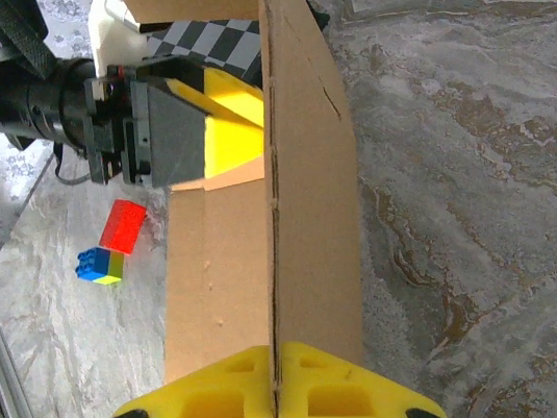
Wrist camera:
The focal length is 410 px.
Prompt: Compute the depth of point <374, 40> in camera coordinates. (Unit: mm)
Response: Approximately 383 millimeters.

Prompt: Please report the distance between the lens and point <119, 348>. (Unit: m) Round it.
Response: 0.44 meters.

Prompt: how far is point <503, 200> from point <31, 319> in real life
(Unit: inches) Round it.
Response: I get 24 inches.

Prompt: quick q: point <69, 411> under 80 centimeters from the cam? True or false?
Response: True.

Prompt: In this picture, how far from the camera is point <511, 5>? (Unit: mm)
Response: About 315 millimeters.

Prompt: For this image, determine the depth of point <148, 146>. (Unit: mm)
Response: Roughly 231 millimeters.

